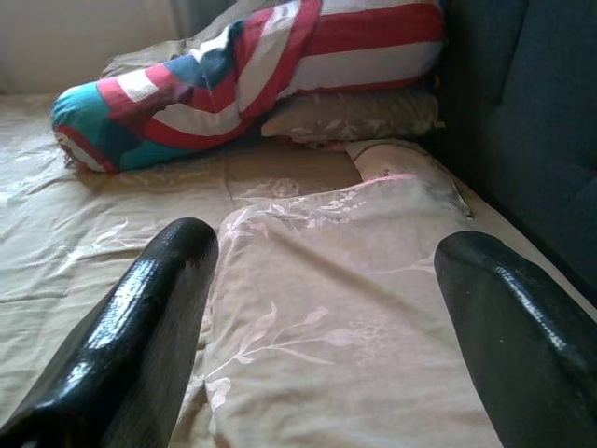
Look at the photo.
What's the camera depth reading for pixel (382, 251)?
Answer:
approx. 482 millimetres
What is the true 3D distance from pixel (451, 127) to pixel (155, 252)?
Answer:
approx. 869 millimetres
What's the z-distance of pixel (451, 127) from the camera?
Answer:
approx. 840 millimetres
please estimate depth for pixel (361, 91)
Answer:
approx. 818 millimetres
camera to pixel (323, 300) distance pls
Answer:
approx. 430 millimetres
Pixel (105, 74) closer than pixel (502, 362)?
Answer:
nope
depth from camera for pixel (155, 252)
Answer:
approx. 78 millimetres
